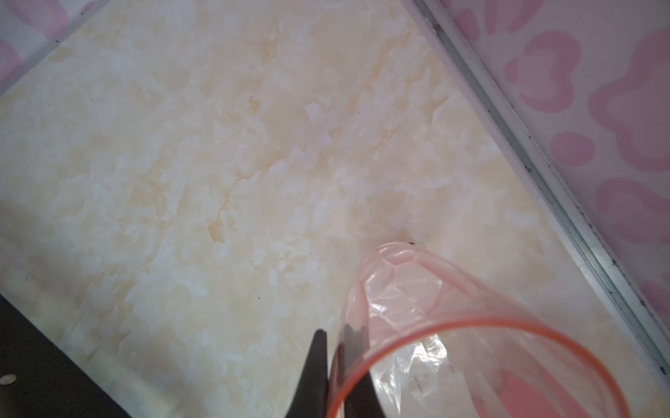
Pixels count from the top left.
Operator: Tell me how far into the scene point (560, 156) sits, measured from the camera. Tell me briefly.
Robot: The depth of point (560, 156) is 0.221 m.
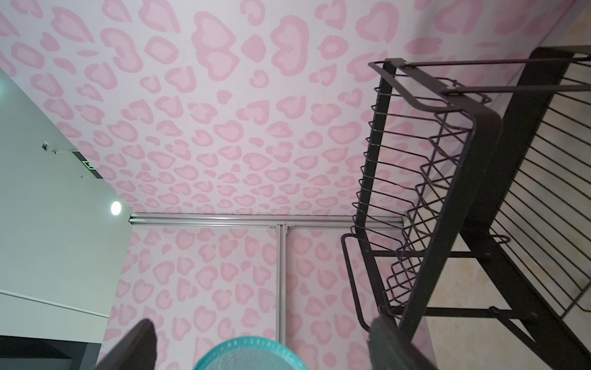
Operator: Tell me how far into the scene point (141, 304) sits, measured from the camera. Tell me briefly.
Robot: The depth of point (141, 304) is 0.820 m.
